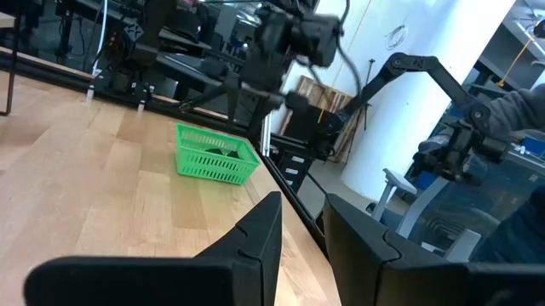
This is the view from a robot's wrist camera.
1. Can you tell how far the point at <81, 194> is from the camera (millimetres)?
About 342 millimetres
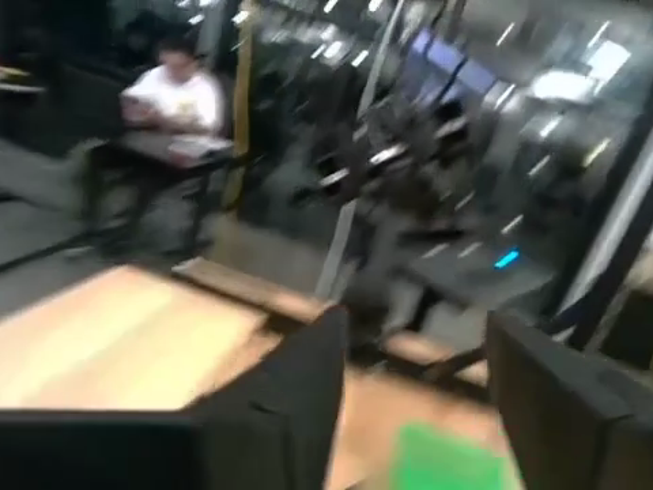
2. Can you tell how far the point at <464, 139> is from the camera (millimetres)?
About 441 millimetres
